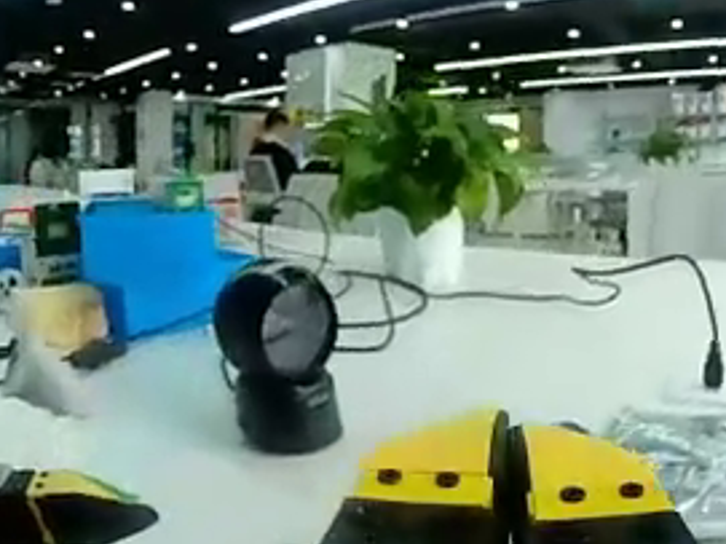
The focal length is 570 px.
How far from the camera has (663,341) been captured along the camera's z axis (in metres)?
0.551

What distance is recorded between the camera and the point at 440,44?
511.6 centimetres

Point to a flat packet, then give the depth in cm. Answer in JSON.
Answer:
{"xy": [689, 462], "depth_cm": 32.2}

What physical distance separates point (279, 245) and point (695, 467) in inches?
45.04

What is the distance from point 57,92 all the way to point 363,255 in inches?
250.39

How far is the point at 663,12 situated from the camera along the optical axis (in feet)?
13.902

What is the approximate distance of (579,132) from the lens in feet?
14.924

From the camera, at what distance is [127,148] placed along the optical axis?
606.6cm

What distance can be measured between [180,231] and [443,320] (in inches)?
13.41

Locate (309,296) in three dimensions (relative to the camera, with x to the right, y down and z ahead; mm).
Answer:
(-39, 18, 415)

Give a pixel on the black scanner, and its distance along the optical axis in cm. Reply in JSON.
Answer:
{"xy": [279, 357], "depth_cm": 40.0}

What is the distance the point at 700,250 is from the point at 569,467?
1076mm

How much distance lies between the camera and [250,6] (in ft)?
16.862

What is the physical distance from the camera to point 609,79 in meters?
4.422

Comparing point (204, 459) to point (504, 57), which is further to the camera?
point (504, 57)

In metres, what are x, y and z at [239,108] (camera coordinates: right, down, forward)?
(-1.268, -1.520, 5.383)

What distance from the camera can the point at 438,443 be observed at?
100 millimetres

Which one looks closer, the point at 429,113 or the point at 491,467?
the point at 491,467

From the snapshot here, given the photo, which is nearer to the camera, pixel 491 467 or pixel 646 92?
pixel 491 467
